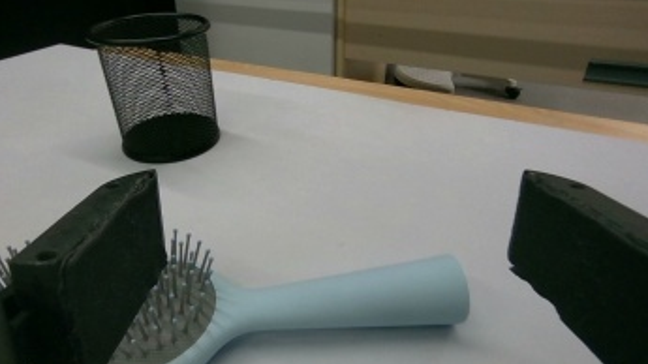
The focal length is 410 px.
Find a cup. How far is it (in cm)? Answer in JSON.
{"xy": [153, 45], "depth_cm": 27.6}
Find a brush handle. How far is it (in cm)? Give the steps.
Position in the image: (412, 293)
Edges: (236, 301), (467, 288)
Size in the image = sqrt((467 - 236)^2 + (301 - 288)^2) = 231 px
True size: about 10.1 cm
Distance = focal length * true size / size in the image = 410 * 10.1 / 231 = 17.9 cm
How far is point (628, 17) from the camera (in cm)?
109.2
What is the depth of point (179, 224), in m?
0.259
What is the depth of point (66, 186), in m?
0.298
